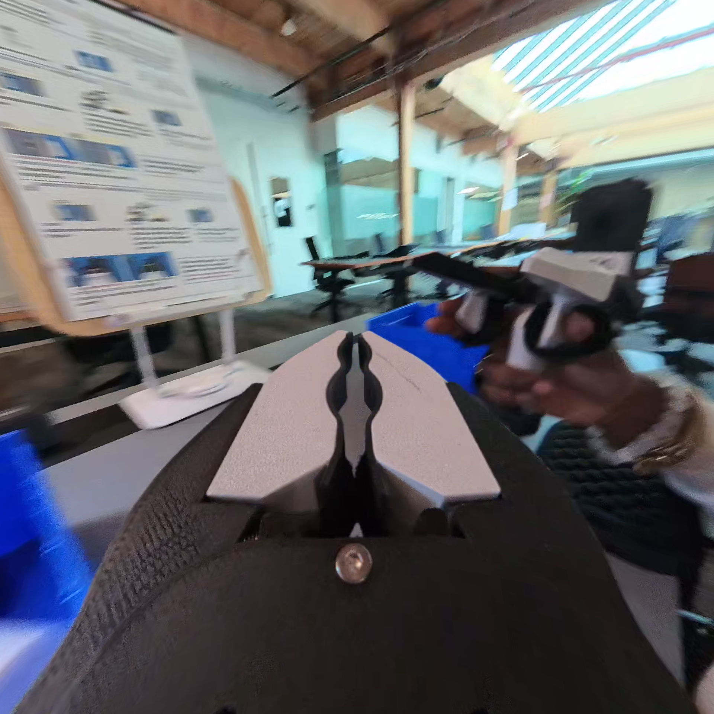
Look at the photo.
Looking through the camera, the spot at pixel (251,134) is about 4.6 m away.
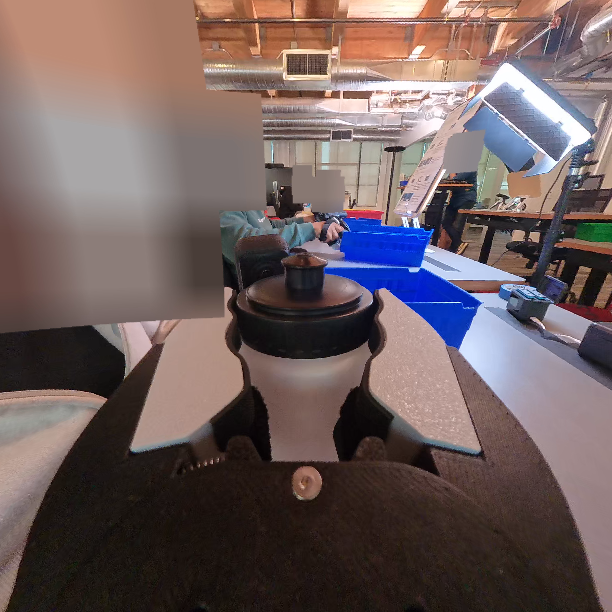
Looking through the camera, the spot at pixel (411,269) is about 0.8 m away.
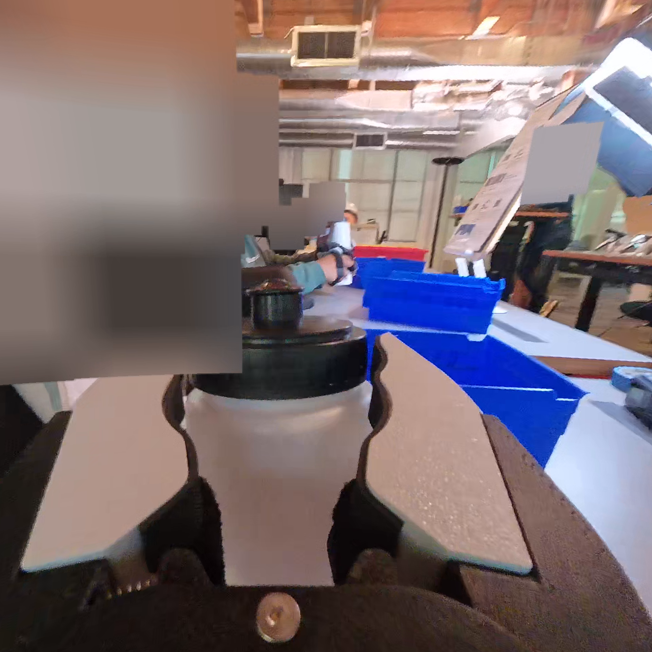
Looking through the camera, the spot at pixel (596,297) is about 3.1 m away.
